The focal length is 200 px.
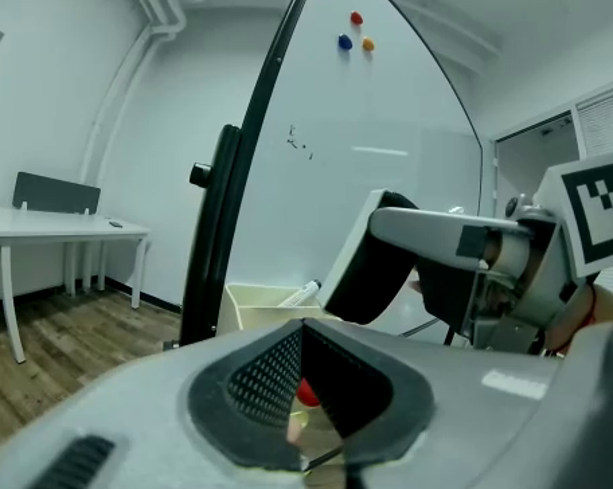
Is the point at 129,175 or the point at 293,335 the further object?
the point at 129,175

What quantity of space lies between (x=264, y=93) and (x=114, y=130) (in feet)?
7.868

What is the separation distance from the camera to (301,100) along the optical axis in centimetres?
22.5

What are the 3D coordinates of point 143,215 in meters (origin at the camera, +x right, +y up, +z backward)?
(-1.551, 0.247, -1.579)

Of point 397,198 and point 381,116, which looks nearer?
point 397,198

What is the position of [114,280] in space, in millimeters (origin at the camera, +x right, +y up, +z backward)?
(-1997, -428, -1626)

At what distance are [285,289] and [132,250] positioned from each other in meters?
2.158

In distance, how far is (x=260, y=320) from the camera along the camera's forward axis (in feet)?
0.632

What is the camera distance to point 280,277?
25.6cm

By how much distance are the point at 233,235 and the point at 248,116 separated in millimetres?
136

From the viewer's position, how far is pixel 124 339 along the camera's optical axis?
112.3 cm

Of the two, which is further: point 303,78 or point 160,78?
point 160,78

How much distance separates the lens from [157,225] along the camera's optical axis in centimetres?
160.8

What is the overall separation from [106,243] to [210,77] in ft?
6.672

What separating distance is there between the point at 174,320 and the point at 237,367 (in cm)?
205.9

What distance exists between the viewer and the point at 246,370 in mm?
67

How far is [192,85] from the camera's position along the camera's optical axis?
1.471 meters

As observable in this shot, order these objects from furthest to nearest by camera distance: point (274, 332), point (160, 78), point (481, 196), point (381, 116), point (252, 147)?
point (160, 78) > point (481, 196) > point (381, 116) > point (252, 147) > point (274, 332)

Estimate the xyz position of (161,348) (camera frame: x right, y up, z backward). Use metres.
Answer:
(-1.044, -0.796, -1.221)

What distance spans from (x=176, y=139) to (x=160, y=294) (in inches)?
59.64

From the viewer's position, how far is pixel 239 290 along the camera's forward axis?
0.225 meters

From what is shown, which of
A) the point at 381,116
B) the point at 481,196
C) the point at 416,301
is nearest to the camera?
the point at 381,116

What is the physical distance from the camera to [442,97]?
1.603 ft
